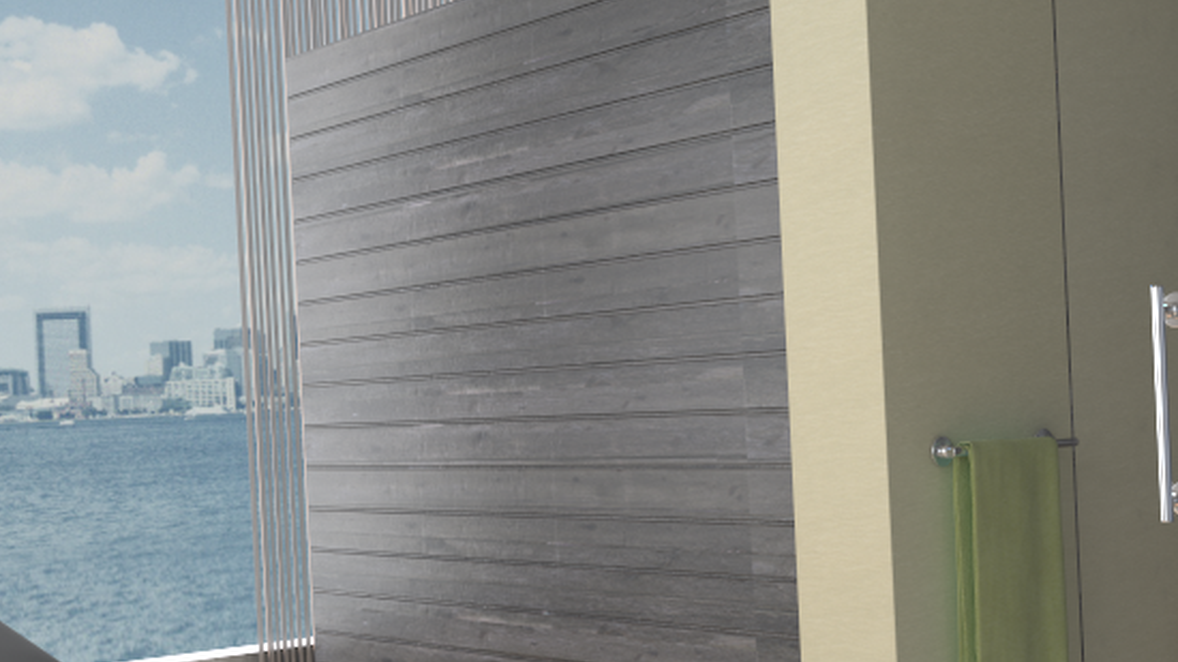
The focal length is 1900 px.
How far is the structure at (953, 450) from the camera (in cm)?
291.0
